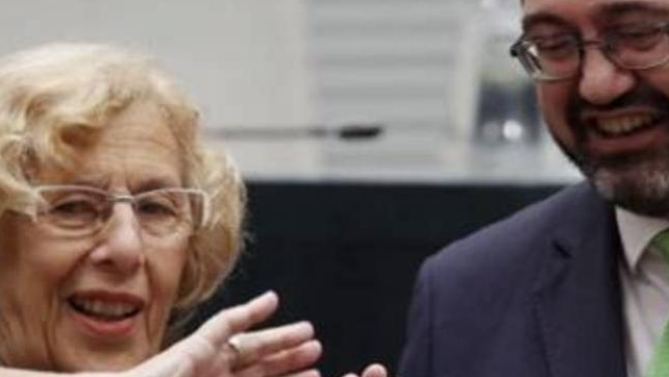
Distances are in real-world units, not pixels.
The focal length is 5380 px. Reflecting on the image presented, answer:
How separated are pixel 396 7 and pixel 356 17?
0.10m

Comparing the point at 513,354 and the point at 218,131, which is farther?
the point at 218,131

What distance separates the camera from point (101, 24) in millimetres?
9549

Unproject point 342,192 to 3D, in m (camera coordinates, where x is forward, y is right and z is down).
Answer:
(7.84, 0.01, 0.01)

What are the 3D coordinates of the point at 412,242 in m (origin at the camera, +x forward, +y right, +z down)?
(7.84, 0.11, 0.08)

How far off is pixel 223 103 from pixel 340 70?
3715 millimetres

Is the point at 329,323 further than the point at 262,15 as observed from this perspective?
No

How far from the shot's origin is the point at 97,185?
599 centimetres

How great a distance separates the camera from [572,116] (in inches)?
221

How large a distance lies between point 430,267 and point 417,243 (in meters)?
1.74

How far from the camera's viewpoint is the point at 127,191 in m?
6.01

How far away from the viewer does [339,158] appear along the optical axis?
32.8 ft

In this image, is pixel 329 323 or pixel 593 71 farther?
pixel 329 323

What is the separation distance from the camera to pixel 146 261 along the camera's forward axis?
6.01 metres

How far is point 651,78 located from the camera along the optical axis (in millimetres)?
5528

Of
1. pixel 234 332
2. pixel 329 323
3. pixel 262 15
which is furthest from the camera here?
pixel 262 15

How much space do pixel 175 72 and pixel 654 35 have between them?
4023 mm

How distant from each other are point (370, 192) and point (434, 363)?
186 centimetres

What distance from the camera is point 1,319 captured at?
611 centimetres

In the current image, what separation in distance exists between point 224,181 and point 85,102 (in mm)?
270

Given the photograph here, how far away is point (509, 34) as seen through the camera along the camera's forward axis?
967 cm

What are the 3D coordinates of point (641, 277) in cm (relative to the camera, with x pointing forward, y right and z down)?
(587, 34, 10)

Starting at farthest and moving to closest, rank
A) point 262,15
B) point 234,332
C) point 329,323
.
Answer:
point 262,15 → point 329,323 → point 234,332
